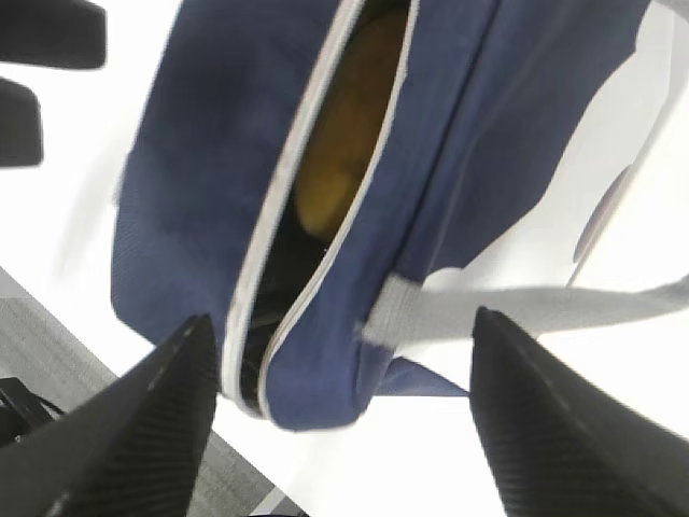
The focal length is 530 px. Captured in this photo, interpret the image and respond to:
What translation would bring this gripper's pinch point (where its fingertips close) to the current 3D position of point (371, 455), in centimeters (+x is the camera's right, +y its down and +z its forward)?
(1.8, 12.5, 24.8)

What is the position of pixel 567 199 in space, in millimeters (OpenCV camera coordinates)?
(132, -23, 317)

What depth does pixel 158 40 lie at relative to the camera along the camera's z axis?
51.2 centimetres

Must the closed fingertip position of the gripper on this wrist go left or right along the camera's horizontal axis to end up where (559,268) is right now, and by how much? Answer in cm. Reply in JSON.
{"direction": "right", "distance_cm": 12.8}

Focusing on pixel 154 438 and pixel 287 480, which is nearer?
pixel 154 438

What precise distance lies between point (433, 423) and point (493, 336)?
0.27 meters

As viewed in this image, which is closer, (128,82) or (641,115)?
(641,115)

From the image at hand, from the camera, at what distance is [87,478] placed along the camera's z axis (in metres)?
0.06

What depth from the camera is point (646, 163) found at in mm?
297

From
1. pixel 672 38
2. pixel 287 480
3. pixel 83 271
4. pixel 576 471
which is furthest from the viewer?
pixel 83 271

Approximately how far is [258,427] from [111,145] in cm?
31.7

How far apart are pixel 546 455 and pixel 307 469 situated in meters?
0.35

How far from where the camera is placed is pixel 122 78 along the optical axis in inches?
21.03

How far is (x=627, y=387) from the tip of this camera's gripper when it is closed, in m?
0.24

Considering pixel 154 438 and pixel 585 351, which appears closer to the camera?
pixel 154 438

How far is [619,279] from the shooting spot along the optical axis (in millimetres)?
304

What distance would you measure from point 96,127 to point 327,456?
1.315 ft

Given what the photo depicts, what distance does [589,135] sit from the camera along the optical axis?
1.021 feet

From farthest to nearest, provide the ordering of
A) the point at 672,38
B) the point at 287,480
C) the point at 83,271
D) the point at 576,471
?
the point at 83,271 → the point at 287,480 → the point at 672,38 → the point at 576,471

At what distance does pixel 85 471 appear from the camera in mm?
64

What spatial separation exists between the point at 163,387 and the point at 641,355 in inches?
11.31

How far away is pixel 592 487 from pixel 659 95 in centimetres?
29.2

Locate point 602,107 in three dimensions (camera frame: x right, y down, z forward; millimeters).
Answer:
(148, -76, 309)

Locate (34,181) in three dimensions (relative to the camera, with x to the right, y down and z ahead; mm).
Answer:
(-349, -64, 596)

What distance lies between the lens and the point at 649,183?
296 mm

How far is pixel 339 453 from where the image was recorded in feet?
1.25

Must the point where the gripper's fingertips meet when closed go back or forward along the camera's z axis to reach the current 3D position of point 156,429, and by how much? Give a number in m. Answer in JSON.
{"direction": "back", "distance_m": 0.036}
